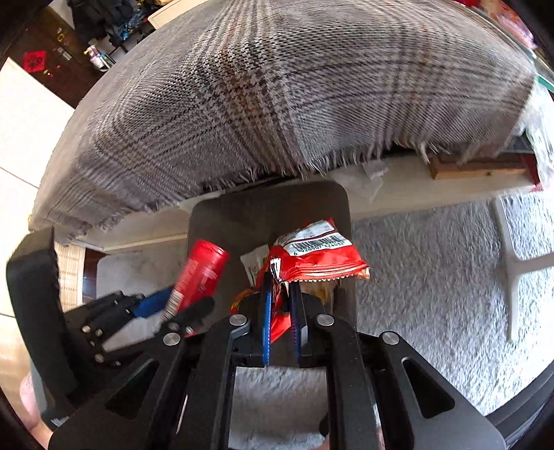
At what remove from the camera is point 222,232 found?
243 millimetres

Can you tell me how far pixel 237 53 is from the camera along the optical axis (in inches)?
3.47

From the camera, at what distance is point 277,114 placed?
0.430 feet

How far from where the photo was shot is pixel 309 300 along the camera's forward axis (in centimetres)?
9.3

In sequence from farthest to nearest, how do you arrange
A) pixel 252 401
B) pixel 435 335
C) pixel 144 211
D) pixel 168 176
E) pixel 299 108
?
pixel 252 401
pixel 435 335
pixel 144 211
pixel 168 176
pixel 299 108

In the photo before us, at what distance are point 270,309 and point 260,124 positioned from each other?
0.401 feet

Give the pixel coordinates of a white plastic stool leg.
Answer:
(512, 270)

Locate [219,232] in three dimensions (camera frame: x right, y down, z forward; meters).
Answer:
(-0.067, 0.006, 0.244)

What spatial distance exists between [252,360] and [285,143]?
5.85 inches

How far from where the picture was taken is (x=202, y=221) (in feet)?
0.829

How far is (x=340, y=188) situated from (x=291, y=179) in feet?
0.182

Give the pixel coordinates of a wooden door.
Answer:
[31,38]

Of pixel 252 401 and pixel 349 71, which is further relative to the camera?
pixel 252 401

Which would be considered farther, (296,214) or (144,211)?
(144,211)

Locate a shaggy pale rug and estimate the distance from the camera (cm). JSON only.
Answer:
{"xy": [433, 270], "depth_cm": 34.2}

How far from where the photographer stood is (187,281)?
16.4 centimetres

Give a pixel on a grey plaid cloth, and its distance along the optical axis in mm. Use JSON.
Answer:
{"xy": [284, 104], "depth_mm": 123}

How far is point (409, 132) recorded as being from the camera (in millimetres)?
145

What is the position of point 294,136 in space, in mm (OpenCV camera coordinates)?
(13, -70, 153)

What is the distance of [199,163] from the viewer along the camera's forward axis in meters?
0.181

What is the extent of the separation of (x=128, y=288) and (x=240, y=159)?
66.9cm
